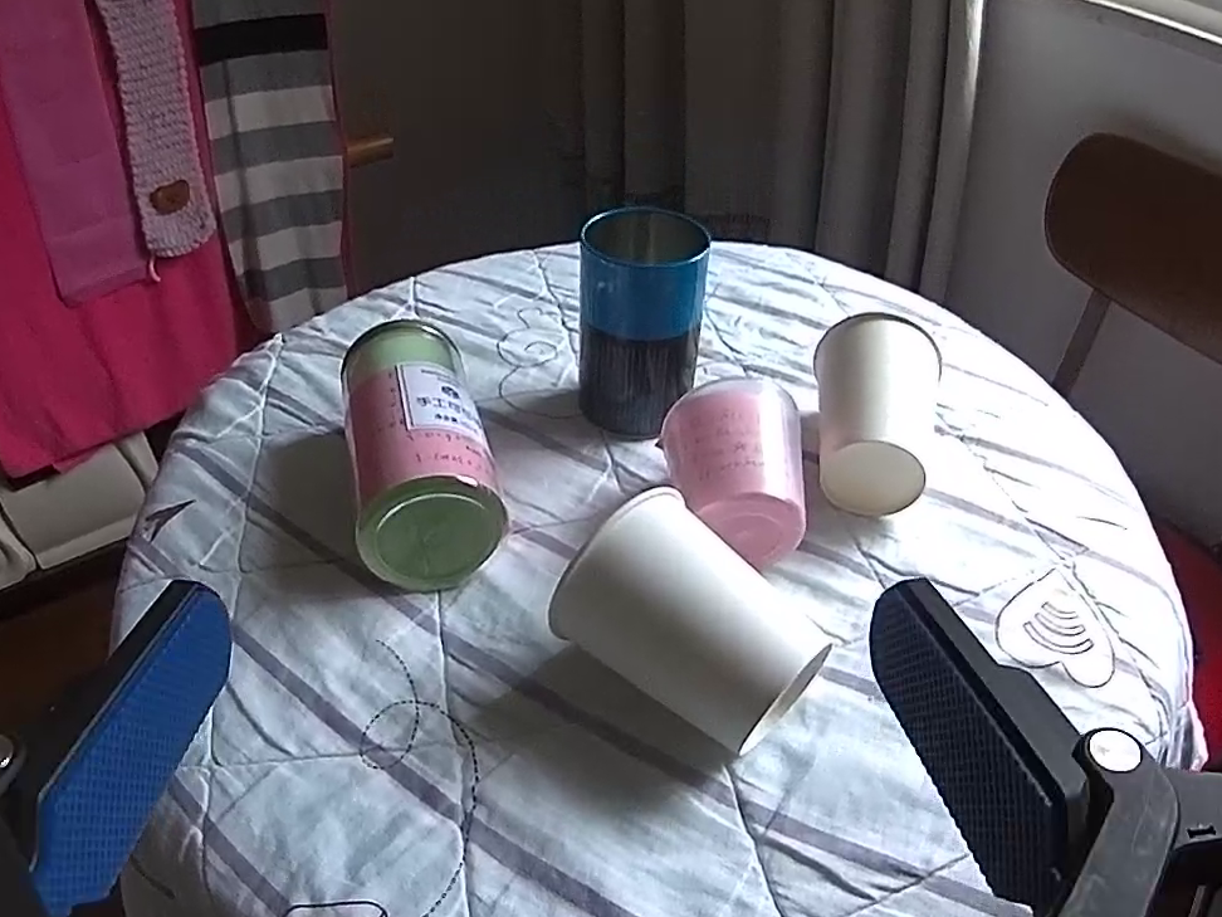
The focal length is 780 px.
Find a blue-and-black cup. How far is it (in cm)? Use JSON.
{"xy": [641, 320], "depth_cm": 37.7}
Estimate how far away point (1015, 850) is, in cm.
6.0
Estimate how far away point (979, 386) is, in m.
0.431
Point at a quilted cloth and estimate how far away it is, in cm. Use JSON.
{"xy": [639, 869], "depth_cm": 21.7}
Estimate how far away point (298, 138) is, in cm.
107.6
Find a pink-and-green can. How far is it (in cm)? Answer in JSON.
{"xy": [421, 467], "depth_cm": 30.8}
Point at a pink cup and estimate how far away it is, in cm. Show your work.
Location: (742, 464)
Endpoints: (670, 482), (802, 469)
Span in pixels = √((802 - 670)² + (482 - 469)²) = 133 px
Real span ≈ 5.9 cm
Depth = focal length × real span / span in pixels = 780 × 5.9 / 133 = 34.6 cm
